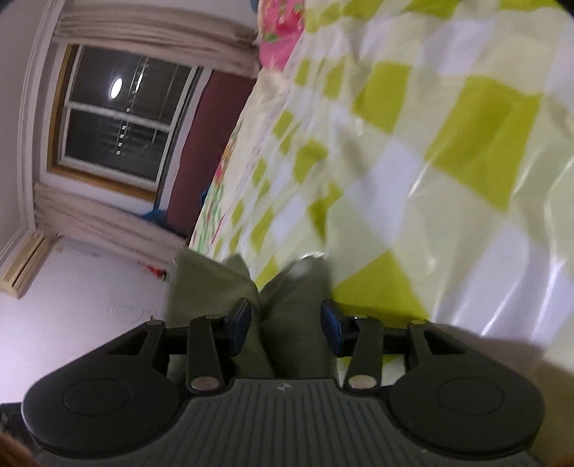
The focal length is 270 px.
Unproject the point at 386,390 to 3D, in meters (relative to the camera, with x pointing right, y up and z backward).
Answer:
(0.024, -0.035, -0.054)

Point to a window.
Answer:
[117, 118]

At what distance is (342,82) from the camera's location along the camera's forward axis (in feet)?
0.681

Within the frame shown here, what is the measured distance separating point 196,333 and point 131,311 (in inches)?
92.92

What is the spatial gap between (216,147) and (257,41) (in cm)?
93.8

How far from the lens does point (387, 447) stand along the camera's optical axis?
3.7cm

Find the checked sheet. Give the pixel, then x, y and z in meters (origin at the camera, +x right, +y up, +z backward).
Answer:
[431,143], at (0.076, 0.052, -0.117)

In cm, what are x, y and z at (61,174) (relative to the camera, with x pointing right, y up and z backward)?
(-214.1, 67.6, -182.2)

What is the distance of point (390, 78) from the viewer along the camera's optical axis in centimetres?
14.7

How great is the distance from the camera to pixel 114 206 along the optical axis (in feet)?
7.035

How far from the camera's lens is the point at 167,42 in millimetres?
1459

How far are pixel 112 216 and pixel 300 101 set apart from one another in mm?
2291

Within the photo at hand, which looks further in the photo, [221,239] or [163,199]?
[163,199]

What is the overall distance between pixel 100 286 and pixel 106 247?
0.359 m

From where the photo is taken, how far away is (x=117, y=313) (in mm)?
1887

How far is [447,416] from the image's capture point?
0.041m

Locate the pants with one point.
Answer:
(287, 306)

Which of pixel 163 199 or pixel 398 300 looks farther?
pixel 163 199

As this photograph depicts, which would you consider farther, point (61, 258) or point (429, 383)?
point (61, 258)

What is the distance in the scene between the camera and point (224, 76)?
5.531ft
